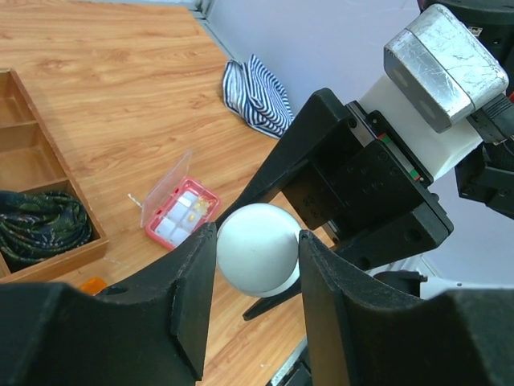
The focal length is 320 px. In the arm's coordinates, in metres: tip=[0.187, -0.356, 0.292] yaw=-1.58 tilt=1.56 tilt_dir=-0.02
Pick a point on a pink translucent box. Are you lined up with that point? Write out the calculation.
Pink translucent box: at (179, 204)
Where the gripper would land if lowered straight down: (260, 234)
Gap right in the image ≈ 0.004 m
Gap up in the image ≈ 0.192 m
Image right, in the arm's axes = (cos(yaw), sin(yaw)) = (cos(-1.58), sin(-1.58)) = (-0.009, -1.000)
Image up, in the arm's axes = (-sin(yaw), cos(yaw)) = (1.000, -0.009)
Move = gap right × image right + gap up × image up = 0.004 × (-0.009, -1.000) + 0.192 × (1.000, -0.009) = (0.192, -0.006) m
New position = tip + move = (0.187, -0.356) + (0.192, -0.006) = (0.379, -0.362) m
Length of the move = √(0.192² + (-0.006)²) = 0.192 m
Lined up (within 0.02 m)? 0.192 ≥ 0.02, so no
